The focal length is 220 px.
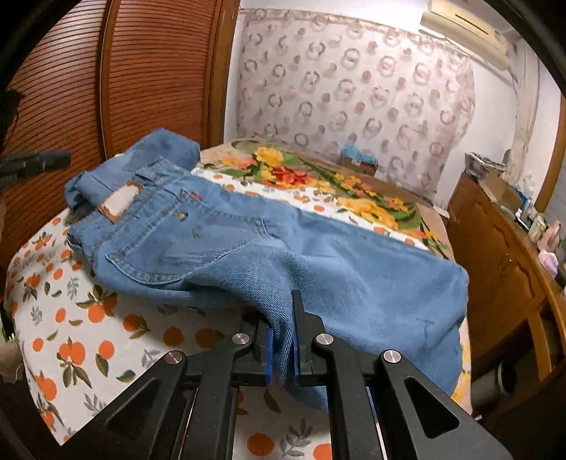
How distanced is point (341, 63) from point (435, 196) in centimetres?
146.3

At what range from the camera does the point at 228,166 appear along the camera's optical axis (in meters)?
0.961

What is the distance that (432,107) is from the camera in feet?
4.173

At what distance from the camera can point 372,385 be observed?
0.063 m

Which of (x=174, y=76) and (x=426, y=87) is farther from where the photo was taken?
(x=426, y=87)

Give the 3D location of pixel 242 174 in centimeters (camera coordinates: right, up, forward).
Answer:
(-18.3, 29.8, 92.6)

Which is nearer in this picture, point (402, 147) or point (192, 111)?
point (192, 111)

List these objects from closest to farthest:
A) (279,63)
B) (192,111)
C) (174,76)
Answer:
(174,76), (192,111), (279,63)

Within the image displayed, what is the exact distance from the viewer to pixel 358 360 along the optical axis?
0.064 meters

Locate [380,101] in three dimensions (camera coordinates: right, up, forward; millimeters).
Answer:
(791, 1176, 1453)

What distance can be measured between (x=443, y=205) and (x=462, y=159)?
49.9 centimetres

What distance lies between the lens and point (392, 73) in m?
1.264

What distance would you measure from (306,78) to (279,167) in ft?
3.870

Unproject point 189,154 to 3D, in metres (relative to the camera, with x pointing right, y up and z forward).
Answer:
(-0.199, 0.184, 0.409)

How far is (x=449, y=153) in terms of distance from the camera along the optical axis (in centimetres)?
144.2

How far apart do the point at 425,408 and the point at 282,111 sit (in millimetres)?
2189

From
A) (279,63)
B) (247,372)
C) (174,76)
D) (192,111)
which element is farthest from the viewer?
(279,63)

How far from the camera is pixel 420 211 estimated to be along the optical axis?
1061 mm

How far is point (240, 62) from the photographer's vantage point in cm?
164.3

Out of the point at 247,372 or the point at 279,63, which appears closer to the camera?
the point at 247,372

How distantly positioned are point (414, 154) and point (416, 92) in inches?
22.05

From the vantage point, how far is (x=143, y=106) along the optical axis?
71.6 cm

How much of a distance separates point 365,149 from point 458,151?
35.30 inches
